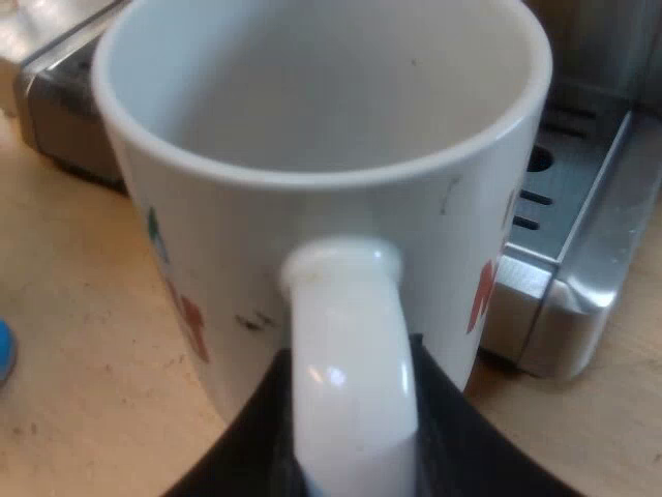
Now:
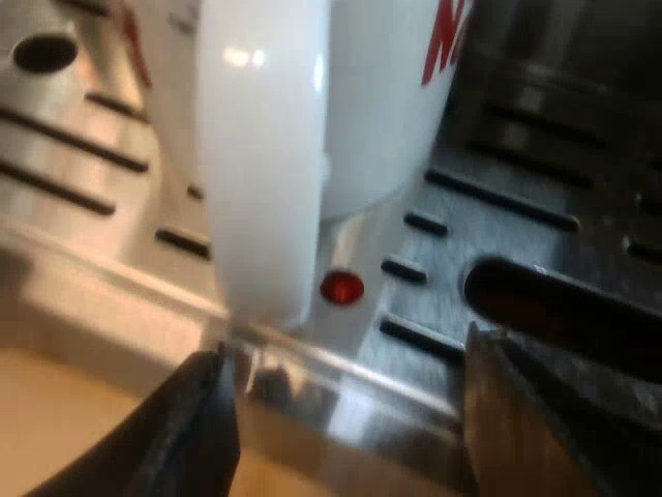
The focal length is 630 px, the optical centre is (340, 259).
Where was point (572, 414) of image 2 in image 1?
on the gripper
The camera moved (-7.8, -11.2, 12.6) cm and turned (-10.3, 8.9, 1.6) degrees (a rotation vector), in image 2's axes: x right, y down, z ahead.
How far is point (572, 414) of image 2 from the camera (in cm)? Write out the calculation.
Match in image 1: it moves with the camera, so can't triangulate
Depth by eye ≈ 9.0 cm
